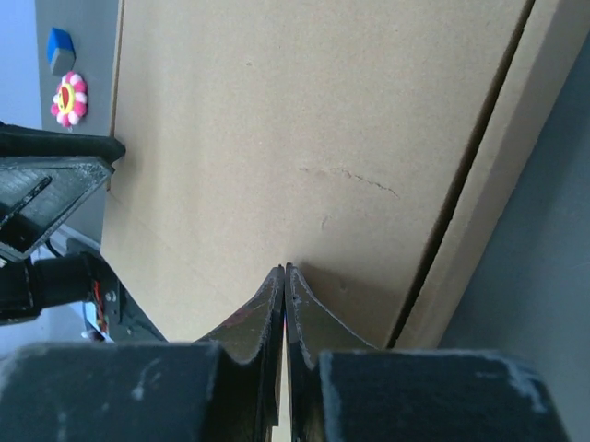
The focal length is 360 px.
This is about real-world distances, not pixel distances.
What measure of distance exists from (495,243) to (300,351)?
119 mm

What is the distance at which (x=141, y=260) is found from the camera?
25.4cm

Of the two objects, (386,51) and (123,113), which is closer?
(386,51)

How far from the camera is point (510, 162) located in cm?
11.3

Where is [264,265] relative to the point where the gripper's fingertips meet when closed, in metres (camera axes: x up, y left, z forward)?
(0.002, 0.010, 0.014)

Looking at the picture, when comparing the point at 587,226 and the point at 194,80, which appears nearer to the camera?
the point at 587,226

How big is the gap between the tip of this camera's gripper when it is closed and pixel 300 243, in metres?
0.01

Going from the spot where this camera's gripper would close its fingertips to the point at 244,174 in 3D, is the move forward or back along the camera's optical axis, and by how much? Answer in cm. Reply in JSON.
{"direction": "forward", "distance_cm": 1.9}

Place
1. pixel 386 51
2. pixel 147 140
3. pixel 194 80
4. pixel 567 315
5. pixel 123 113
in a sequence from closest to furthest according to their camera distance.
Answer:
1. pixel 386 51
2. pixel 567 315
3. pixel 194 80
4. pixel 147 140
5. pixel 123 113

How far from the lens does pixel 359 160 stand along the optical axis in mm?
124

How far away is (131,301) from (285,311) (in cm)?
35.7

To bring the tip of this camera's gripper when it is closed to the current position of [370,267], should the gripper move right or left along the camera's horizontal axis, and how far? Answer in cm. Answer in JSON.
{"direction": "right", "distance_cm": 3.0}

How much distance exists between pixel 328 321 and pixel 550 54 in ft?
0.31

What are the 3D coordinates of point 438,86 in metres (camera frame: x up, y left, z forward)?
(0.040, -0.042, 0.104)

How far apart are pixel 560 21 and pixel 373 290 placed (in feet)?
0.30

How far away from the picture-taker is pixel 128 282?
0.900 ft

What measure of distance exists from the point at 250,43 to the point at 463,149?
107 millimetres

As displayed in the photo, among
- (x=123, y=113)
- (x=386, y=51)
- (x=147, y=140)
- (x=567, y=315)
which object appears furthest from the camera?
(x=123, y=113)

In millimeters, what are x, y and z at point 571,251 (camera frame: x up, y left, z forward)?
(-11, -105, 136)

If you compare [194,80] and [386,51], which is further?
[194,80]

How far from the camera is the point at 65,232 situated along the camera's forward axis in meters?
0.56

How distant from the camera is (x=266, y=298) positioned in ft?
0.34

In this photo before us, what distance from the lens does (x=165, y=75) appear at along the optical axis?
212 millimetres

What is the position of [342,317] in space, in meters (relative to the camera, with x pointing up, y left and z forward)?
(-0.035, -0.018, 0.134)

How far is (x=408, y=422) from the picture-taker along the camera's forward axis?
30 millimetres

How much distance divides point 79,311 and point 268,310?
0.57 metres

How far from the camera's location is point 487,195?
0.11m
